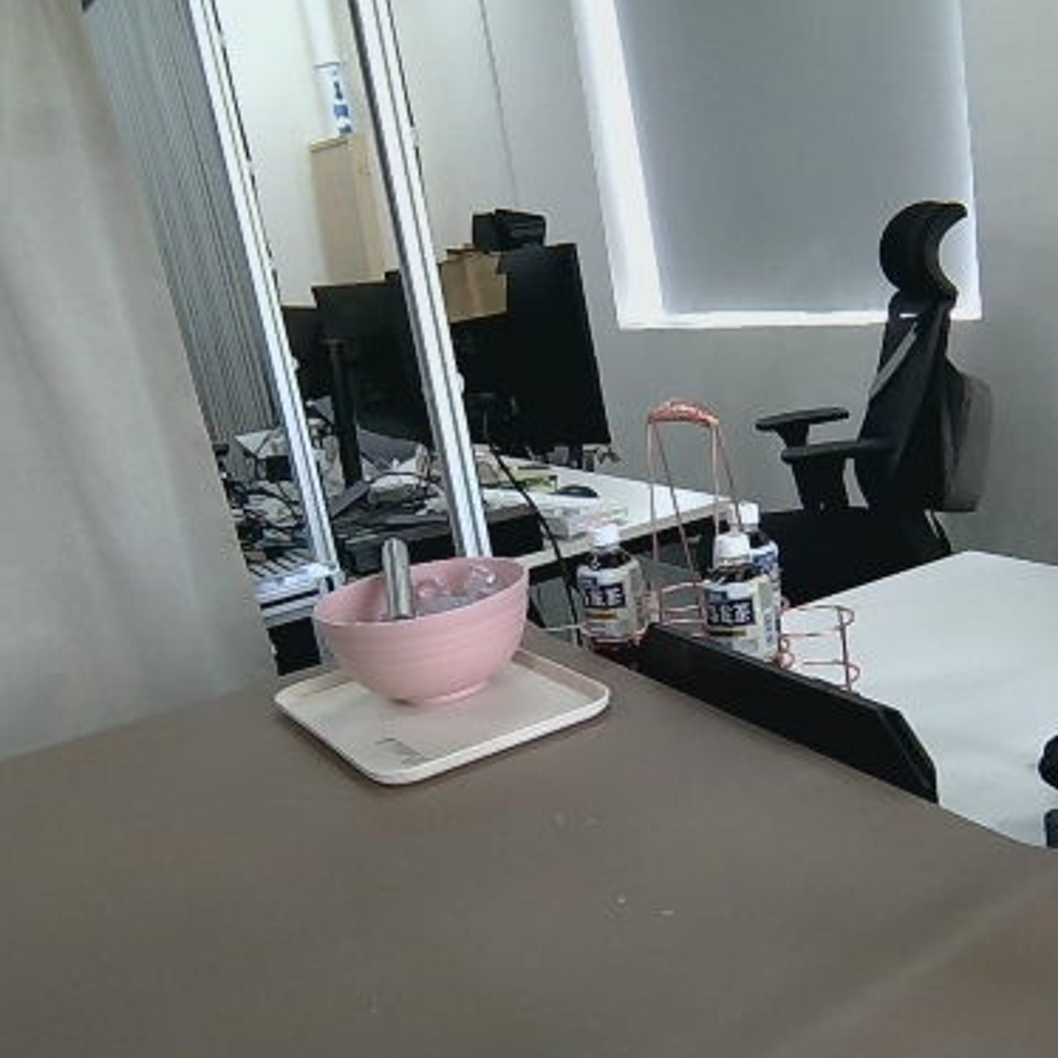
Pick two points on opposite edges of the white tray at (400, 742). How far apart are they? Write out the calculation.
Physical size ≈ 26.2 cm
Edge pixels: (316, 733), (606, 701)
Size in pixels = √((606 − 316)² + (733 − 701)²) = 292 px
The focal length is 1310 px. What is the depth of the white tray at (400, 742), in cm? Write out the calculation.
Depth = focal length × physical size ÷ size in pixels = 1310 × 26.2 ÷ 292 = 117.5 cm
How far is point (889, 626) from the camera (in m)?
1.541
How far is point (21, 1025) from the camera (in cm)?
76.7
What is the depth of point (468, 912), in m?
0.819
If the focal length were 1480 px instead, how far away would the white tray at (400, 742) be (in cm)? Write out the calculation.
Depth = focal length × physical size ÷ size in pixels = 1480 × 26.2 ÷ 292 = 132.8 cm
